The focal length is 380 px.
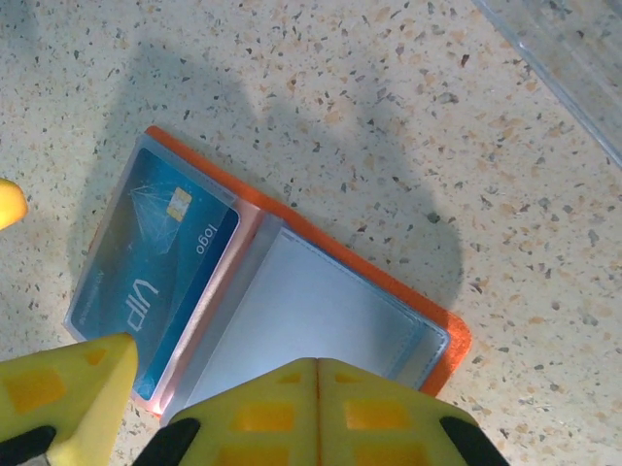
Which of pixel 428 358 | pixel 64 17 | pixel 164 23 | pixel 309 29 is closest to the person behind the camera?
pixel 428 358

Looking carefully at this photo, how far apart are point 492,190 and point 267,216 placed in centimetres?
7.1

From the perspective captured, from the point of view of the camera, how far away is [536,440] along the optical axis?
109 mm

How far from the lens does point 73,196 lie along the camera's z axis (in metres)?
0.18

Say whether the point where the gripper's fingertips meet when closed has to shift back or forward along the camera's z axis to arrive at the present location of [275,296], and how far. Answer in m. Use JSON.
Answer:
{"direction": "forward", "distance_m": 0.033}

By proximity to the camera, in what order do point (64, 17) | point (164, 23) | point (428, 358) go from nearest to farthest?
point (428, 358) → point (164, 23) → point (64, 17)

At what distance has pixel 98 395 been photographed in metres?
0.09

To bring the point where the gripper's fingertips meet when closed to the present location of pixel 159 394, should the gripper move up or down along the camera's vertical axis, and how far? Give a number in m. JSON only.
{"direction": "down", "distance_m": 0.026}

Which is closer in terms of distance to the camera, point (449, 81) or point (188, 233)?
point (449, 81)

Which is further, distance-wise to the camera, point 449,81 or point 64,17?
point 64,17

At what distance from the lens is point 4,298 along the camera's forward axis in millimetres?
199

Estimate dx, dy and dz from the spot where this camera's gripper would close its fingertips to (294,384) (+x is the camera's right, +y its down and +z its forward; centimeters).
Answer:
(-0.5, -0.5, -1.7)

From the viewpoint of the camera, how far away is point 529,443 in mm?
109

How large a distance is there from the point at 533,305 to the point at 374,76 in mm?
86

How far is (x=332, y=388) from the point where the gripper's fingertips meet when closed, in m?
0.02

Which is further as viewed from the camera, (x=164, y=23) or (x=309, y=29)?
(x=164, y=23)

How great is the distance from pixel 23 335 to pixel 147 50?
15.5cm

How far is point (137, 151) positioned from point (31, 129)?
0.08m

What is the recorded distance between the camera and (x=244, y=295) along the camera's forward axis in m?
0.13

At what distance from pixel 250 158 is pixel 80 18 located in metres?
0.12

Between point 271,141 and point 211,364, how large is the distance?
0.274 feet

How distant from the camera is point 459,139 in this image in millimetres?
115

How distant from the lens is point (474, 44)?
11.3 centimetres

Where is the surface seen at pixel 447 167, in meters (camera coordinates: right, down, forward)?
(0.041, -0.021, 0.117)

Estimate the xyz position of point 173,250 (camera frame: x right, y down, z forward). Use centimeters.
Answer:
(-5.1, 0.5, 14.1)

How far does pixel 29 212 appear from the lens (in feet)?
0.62

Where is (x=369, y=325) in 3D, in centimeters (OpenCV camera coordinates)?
(1.7, 2.7, 11.5)
